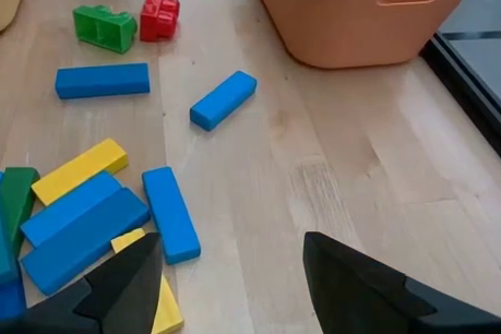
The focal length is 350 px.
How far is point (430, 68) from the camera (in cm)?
38.7
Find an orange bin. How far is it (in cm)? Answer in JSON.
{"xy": [348, 26], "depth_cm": 32.7}
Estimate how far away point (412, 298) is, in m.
0.065
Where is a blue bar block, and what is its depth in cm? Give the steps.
Position in the image: (223, 100)
Endpoints: (214, 89), (232, 110)
Span in the image = √((232 - 214)² + (110 - 89)²) = 28 px
Physical span ≈ 2.7 cm
Depth = focal length · physical span / span in the image = 350 · 2.7 / 28 = 33.8 cm
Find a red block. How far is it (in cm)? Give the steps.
Position in the image: (162, 7)
Endpoints: (141, 12), (177, 19)
Span in the image = √((177 - 141)² + (19 - 12)²) = 37 px
Physical span ≈ 4.1 cm
Depth = focal length · physical span / span in the image = 350 · 4.1 / 37 = 38.8 cm
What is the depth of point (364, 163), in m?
0.310
